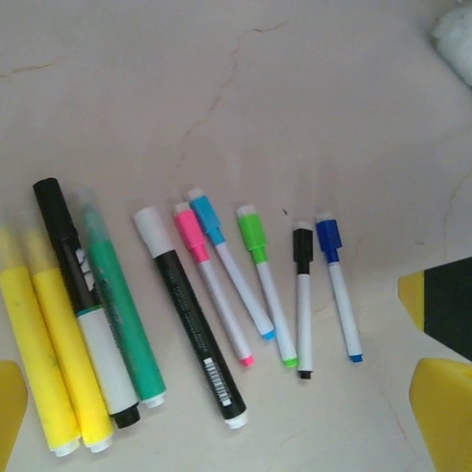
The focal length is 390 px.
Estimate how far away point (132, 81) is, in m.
0.282
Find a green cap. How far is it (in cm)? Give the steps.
Position in the image: (251, 225)
Edges: (244, 205), (261, 262)
Size in pixels = sqrt((261 - 244)**2 + (262 - 205)**2) = 59 px
Physical size ~ 4.2 cm
Distance = focal length * physical size / size in pixels = 390 * 4.2 / 59 = 27.8 cm
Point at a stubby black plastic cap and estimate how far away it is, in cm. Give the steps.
Position in the image: (128, 417)
Edges: (116, 422), (138, 412)
Size in pixels = sqrt((138 - 116)**2 + (422 - 412)**2) = 24 px
Physical size ~ 1.2 cm
Distance = focal length * physical size / size in pixels = 390 * 1.2 / 24 = 19.5 cm
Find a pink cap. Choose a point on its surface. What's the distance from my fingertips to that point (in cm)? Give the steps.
Where the fingertips would meet: at (217, 379), depth ~ 9.4 cm
Pink cap: at (192, 235), depth ~ 25.2 cm
Forward = object depth - fingertip depth = 25.2 - 9.4 = 15.8 cm
Right of the fingertips ~ -1.4 cm
Down from the fingertips ~ -3.5 cm
Straight-line distance = sqrt(forward**2 + right**2 + down**2) = sqrt(15.8**2 + (-1.4)**2 + (-3.5)**2) = 16.2 cm
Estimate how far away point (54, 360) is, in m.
0.200
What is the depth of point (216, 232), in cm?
26.3
